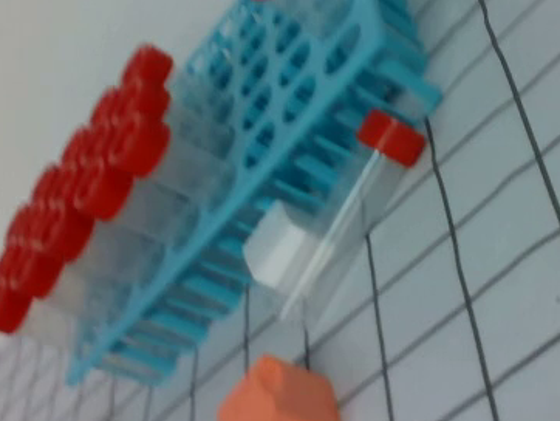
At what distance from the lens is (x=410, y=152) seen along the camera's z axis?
0.416 m

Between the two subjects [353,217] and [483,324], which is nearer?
[483,324]

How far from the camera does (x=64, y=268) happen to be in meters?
0.470

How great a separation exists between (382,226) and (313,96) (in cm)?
6.7

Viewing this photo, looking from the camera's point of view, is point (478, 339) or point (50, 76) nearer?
point (478, 339)

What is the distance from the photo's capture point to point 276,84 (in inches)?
18.34

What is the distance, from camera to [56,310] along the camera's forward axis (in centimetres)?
48.6

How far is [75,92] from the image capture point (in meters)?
0.684

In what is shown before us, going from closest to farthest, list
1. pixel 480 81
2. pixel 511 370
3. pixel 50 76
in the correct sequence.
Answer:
1. pixel 511 370
2. pixel 480 81
3. pixel 50 76

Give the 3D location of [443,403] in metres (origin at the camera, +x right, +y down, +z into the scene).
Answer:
(0.059, 0.069, 0.336)

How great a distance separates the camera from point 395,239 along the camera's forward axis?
406mm

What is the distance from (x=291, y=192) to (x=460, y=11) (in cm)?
12.0

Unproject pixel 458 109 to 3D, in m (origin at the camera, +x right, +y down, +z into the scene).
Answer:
(0.079, -0.045, 0.410)

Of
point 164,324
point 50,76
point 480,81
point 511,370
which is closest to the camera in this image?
point 511,370

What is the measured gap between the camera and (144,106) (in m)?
0.444

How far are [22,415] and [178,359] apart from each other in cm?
23.2

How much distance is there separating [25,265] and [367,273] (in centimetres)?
17.4

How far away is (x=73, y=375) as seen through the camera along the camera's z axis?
510 mm

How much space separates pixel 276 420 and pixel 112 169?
150mm

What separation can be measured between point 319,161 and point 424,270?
86 millimetres

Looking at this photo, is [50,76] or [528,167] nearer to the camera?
[528,167]

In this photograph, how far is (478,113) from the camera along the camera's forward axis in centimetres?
39.6

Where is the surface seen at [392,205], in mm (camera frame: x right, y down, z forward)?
(51, -2, 420)
